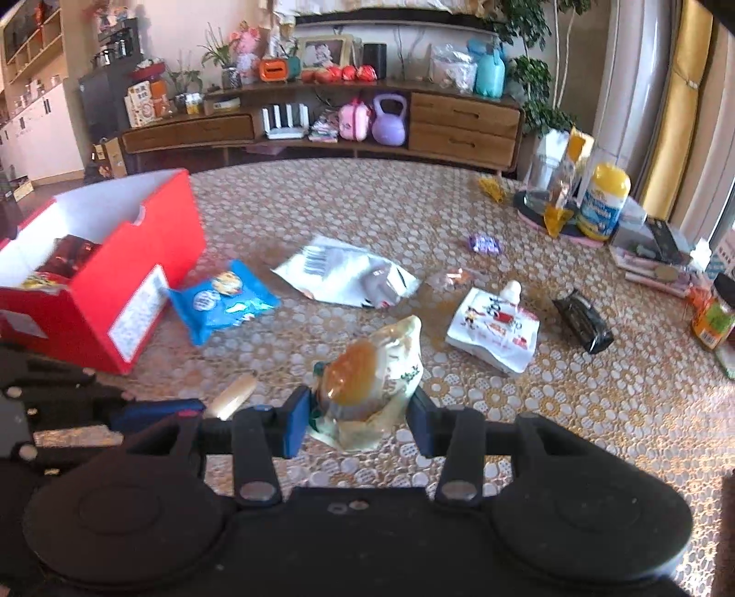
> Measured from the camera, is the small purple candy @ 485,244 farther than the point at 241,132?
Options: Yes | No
No
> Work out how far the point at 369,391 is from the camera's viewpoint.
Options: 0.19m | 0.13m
0.13m
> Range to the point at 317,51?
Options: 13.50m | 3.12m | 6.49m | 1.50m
1.50m
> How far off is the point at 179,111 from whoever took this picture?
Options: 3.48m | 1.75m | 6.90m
1.75m
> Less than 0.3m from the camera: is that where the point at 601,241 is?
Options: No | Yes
No
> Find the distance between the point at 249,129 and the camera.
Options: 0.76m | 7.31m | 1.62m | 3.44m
1.62m
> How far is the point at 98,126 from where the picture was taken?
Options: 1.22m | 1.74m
1.74m
